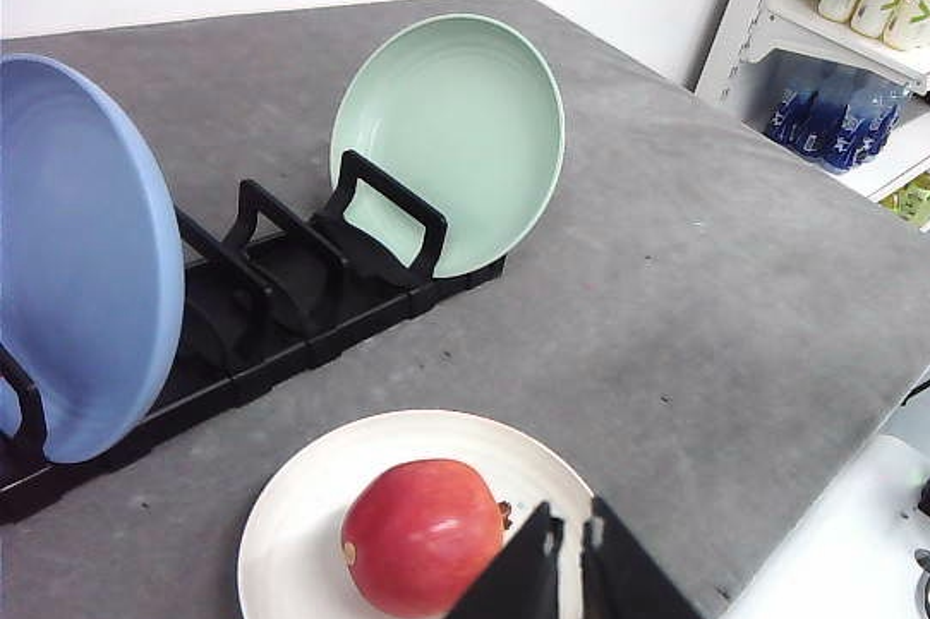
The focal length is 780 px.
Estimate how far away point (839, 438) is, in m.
0.616
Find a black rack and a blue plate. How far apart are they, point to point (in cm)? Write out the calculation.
Black rack: at (292, 273), depth ≈ 56.3 cm
Blue plate: at (90, 235), depth ≈ 40.2 cm
Gap across the image ≈ 4.6 cm
Depth gap = 56.3 − 40.2 = 16.1 cm
Total distance = √(gap across the image² + depth gap²) = √(4.6² + 16.1²) = 16.7 cm
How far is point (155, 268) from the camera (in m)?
0.355
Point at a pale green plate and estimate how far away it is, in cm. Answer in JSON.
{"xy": [452, 107], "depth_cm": 61.6}
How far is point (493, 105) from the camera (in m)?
0.603
